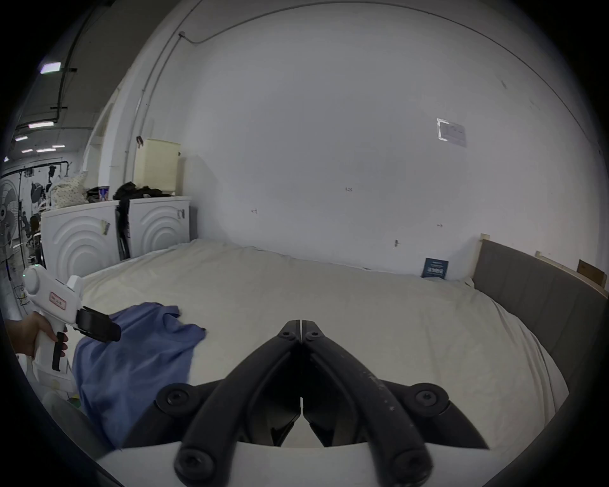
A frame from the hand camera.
Give me the range from the camera to the spot at pixel (212, 145). In cm, please. Leave out the unit.
=> 127.6
What's the depth of the spot at pixel (286, 147) in this frame, in cm? Leave out the unit.
=> 110.5
Find the distance between the spot at pixel (264, 226) and the camera. In cm, please. Leave out the unit.
=> 125.8
What is the Euclidean distance between the spot at pixel (264, 226) and the spot at pixel (314, 215), in cm? Leave out the unit.
=> 37.1
Distance, the spot at pixel (212, 145) to the spot at pixel (286, 147), in cm? Leave out the unit.
=> 71.7
